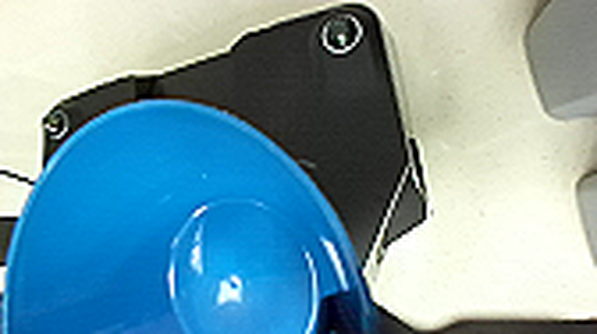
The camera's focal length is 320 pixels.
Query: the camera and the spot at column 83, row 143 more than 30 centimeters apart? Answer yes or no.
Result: no
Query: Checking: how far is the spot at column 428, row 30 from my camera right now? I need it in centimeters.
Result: approximately 67.0 centimeters
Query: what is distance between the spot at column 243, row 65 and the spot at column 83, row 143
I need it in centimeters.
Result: approximately 35.8 centimeters
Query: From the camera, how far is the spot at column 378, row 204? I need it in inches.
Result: approximately 15.1 inches
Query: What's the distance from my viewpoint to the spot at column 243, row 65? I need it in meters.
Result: approximately 0.475 meters
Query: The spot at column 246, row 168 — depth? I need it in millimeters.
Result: approximately 150 millimeters
